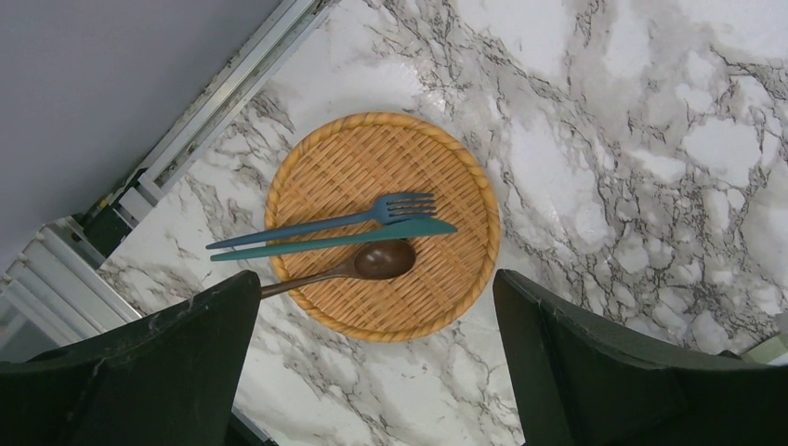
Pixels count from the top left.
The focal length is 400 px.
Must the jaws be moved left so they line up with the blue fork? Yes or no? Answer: No.
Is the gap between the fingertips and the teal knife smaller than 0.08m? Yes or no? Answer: No.
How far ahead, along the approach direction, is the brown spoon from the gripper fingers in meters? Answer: 0.097
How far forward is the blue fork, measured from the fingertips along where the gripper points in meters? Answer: 0.129
